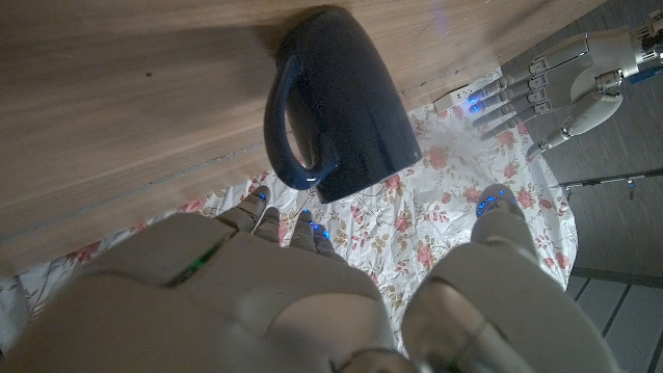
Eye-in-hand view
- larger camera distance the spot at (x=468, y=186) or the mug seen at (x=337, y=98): the spot at (x=468, y=186)
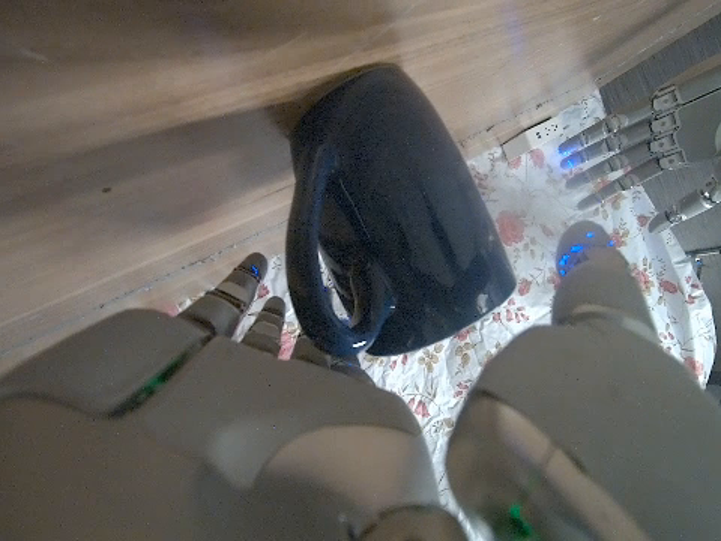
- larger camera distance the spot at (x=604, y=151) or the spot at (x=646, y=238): the spot at (x=646, y=238)
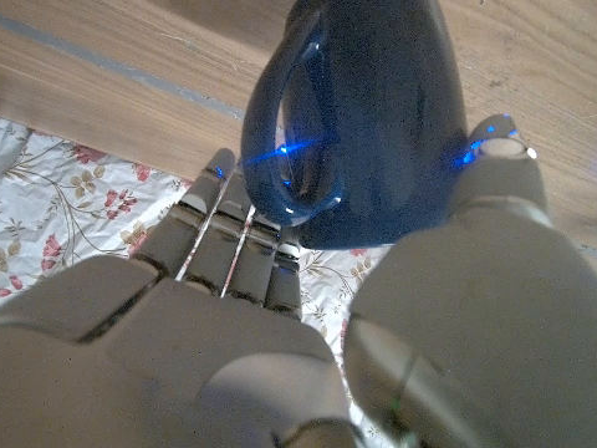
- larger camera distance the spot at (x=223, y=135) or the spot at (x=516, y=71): the spot at (x=223, y=135)
